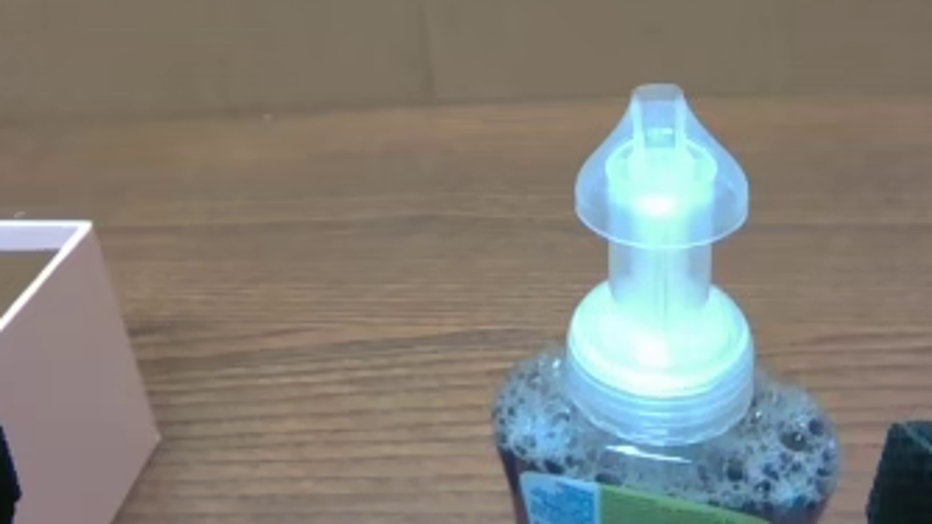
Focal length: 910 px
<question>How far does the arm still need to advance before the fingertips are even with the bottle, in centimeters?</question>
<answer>7.2cm</answer>
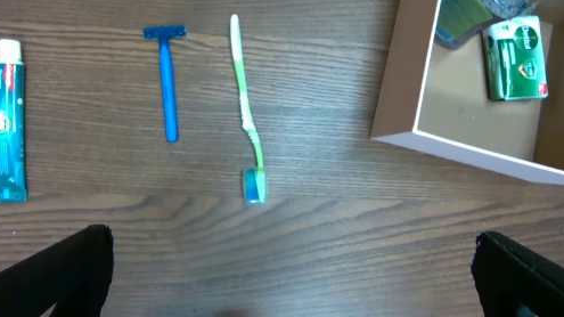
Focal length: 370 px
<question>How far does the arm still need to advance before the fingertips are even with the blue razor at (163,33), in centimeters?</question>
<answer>29.0cm</answer>
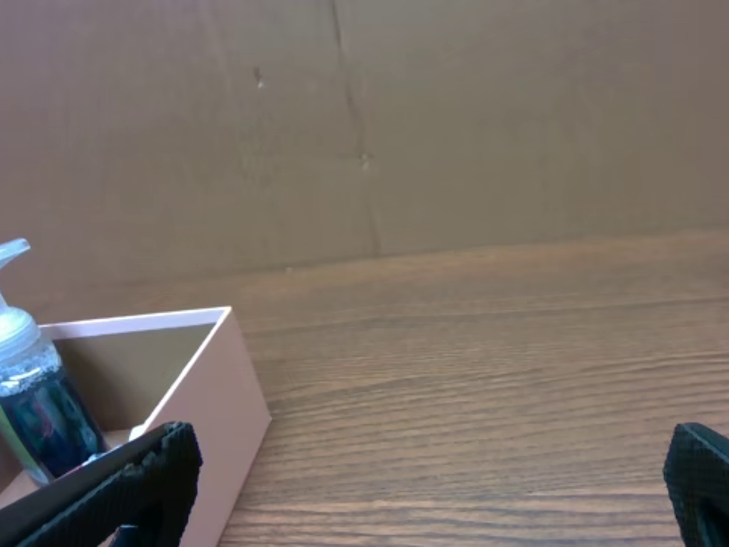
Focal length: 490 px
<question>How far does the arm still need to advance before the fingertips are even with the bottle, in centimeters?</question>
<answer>17.8cm</answer>
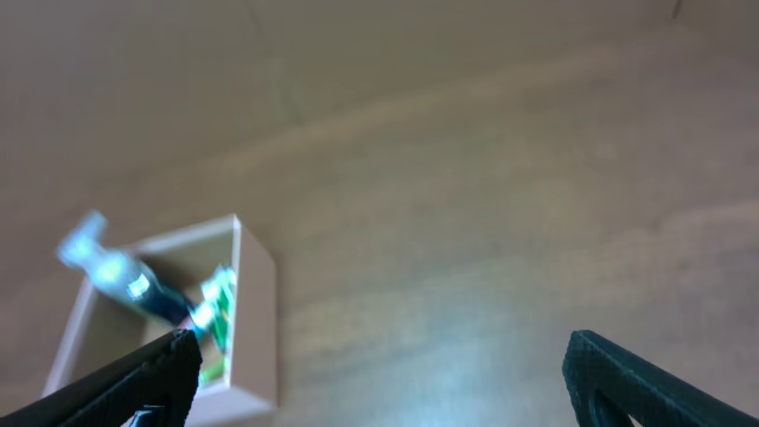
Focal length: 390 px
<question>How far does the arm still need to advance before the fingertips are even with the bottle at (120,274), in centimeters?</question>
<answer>26.9cm</answer>
